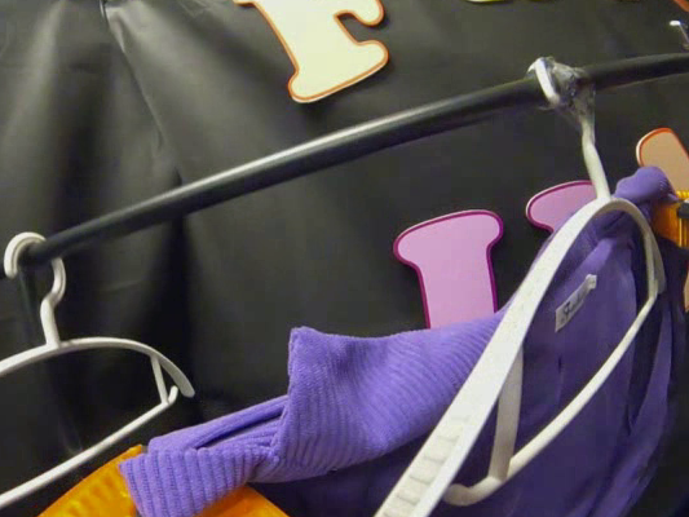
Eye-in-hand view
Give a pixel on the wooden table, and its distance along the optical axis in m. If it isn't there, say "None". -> None
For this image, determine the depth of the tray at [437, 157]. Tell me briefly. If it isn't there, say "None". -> None
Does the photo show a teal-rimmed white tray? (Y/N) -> N
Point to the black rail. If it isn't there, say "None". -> [317, 153]
